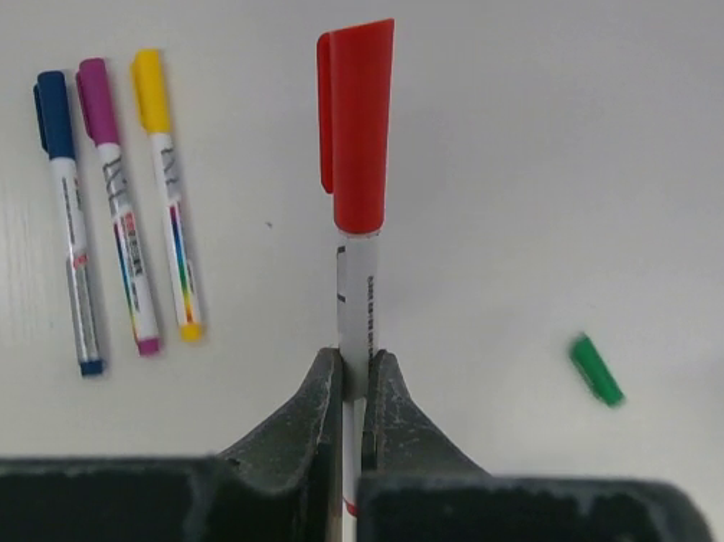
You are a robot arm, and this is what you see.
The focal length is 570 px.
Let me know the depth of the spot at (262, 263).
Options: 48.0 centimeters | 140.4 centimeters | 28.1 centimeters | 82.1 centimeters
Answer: 28.1 centimeters
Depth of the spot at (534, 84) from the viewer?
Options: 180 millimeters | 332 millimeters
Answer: 332 millimeters
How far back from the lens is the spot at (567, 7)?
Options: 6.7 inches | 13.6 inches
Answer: 13.6 inches
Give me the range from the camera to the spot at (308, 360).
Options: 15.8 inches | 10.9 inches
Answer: 10.9 inches
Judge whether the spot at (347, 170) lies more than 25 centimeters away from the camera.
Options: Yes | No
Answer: No
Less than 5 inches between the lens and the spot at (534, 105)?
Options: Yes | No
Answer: No
